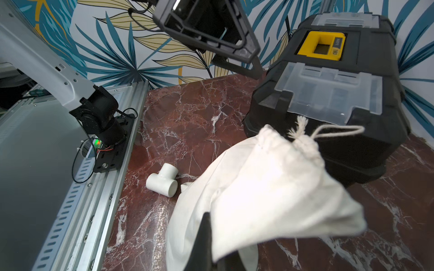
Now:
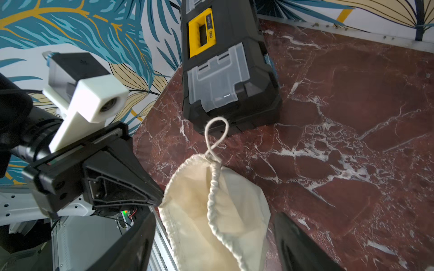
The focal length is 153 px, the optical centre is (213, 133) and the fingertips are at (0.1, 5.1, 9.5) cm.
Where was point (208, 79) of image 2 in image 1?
[316, 82]
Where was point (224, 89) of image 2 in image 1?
[333, 103]
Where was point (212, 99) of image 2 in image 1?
[311, 103]
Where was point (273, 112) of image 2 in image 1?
[364, 179]
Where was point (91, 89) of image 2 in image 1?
out of view
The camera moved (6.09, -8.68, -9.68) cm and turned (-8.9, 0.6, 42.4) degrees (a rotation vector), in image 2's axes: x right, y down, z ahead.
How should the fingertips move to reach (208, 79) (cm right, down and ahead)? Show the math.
In image 1: (316, 82)
Lens distortion: small
Without the rotation = (316, 82) rotated by (8.9, -0.6, -42.4) degrees = (248, -7)
Disparity in y = -7 - 79 = -86 px
Pixels from centre = -7 - 133 = -140 px
Depth = (focal length × move down - pixels from centre × move ahead) / disparity = (153 × (-8.68) - (-140) × (-9.68)) / (-86) = (-1328.04 - 1355.2) / (-86) = -2683.24 / (-86) = 31.2 cm
Right of the camera ≈ -0.9 cm
Down from the camera ≈ -10.2 cm
From the fingertips = (right, down, depth) - fingertips = (-0.9, -10.2, 31.2) - (0.1, 5.1, 9.5) = (-1.0, -15.3, 21.7) cm
Between the fingers? no
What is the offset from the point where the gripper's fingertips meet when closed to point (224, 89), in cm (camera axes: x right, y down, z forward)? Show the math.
In image 1: (333, 103)
Lens distortion: small
Without the rotation = (333, 103) rotated by (8.9, -0.6, -42.4) degrees = (277, -1)
Disparity in y = -1 - 89 = -90 px
Pixels from centre = -1 - 133 = -134 px
Depth = (focal length × move down - pixels from centre × move ahead) / disparity = (153 × (-8.68) - (-134) × (-9.68)) / (-90) = (-1328.04 - 1297.12) / (-90) = -2625.16 / (-90) = 29.2 cm
Right of the camera ≈ 2.1 cm
Down from the camera ≈ -7.9 cm
From the fingertips = (right, down, depth) - fingertips = (2.1, -7.9, 29.2) - (0.1, 5.1, 9.5) = (2.0, -13.0, 19.7) cm
Between the fingers? no
